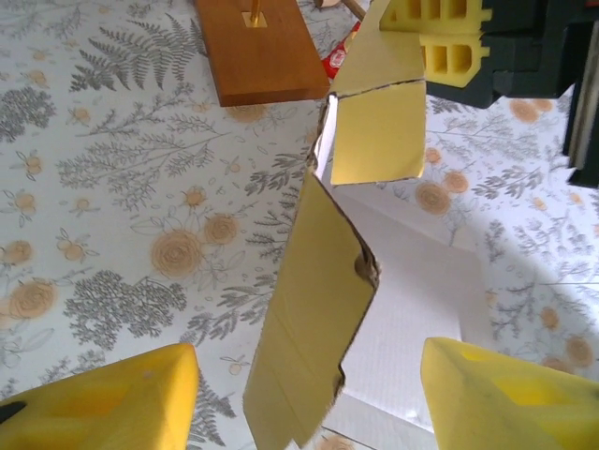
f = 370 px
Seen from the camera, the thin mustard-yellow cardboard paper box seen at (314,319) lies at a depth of 9 cm.
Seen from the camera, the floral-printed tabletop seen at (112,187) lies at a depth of 31 cm.
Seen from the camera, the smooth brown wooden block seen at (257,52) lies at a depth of 39 cm.
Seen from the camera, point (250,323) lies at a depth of 29 cm.
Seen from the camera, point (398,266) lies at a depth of 34 cm.
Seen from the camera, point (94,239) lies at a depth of 29 cm.
